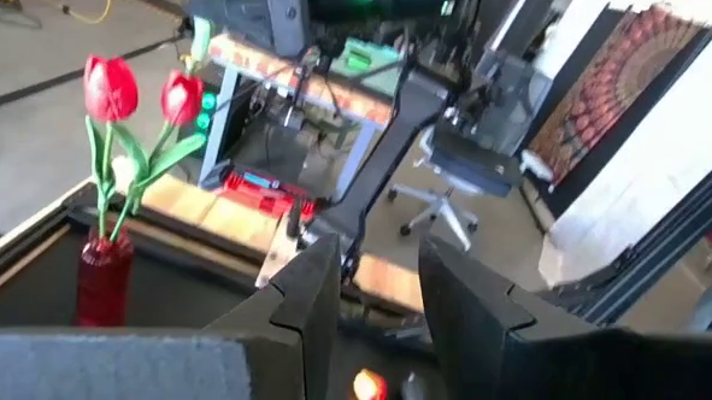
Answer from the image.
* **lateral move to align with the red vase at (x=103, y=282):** 27.5 centimetres left
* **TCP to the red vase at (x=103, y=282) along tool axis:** 25.8 centimetres
